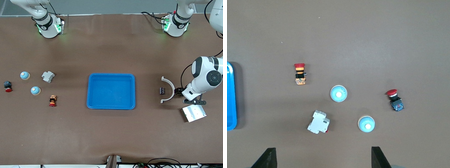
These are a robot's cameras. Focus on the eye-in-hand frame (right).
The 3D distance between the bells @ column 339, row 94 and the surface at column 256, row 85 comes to 0.325 m.
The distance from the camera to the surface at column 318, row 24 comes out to 0.603 m.
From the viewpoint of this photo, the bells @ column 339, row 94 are 0.578 m away.
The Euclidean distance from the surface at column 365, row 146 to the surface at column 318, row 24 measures 0.504 m.
